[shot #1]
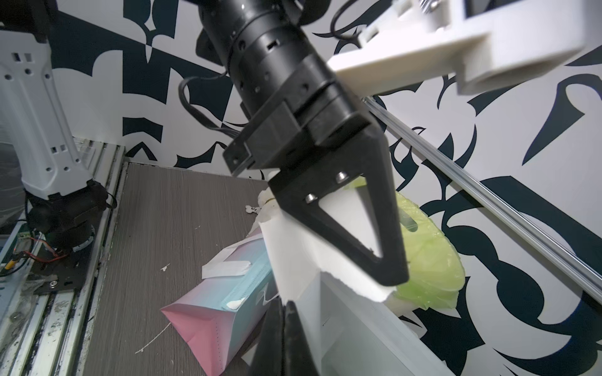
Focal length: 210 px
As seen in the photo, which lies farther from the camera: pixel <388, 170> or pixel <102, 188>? pixel <102, 188>
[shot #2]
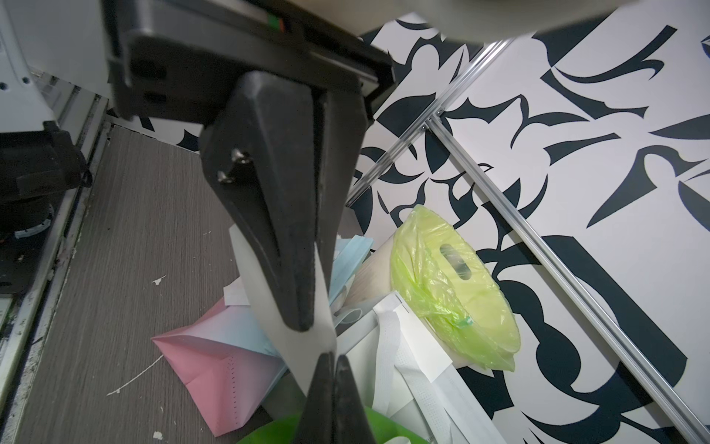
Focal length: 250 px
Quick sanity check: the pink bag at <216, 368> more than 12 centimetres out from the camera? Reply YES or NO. YES
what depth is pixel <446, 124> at 75.6 centimetres
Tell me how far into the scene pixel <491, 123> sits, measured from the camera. 66.6 centimetres
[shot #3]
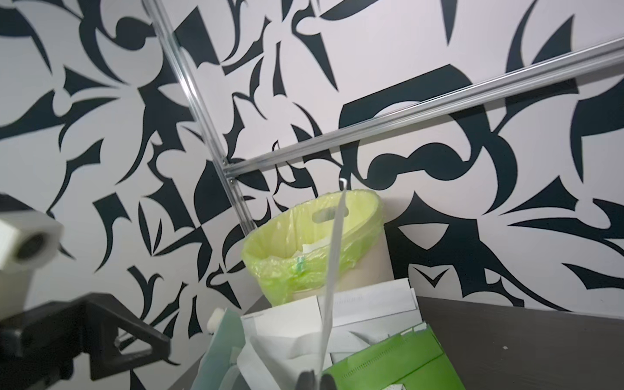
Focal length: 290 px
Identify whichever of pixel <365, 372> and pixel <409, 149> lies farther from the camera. pixel <409, 149>
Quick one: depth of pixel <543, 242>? 51.9 centimetres
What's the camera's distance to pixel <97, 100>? 75.2 centimetres
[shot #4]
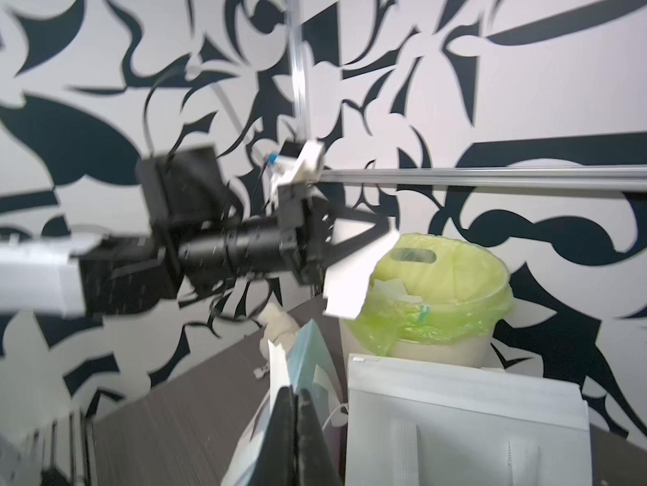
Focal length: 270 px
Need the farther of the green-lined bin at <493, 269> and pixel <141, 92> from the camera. pixel <141, 92>
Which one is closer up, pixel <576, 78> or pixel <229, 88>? pixel <576, 78>
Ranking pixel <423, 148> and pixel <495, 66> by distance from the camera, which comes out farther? pixel <423, 148>
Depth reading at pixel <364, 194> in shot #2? 95.4 centimetres
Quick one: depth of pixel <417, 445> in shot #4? 28.5 centimetres
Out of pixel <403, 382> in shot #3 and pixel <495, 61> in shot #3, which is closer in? pixel <403, 382> in shot #3
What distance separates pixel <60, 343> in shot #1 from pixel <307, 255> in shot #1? 43.9 centimetres
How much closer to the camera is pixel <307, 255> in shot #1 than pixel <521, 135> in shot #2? 48.1 centimetres
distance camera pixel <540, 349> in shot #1 41.9 centimetres
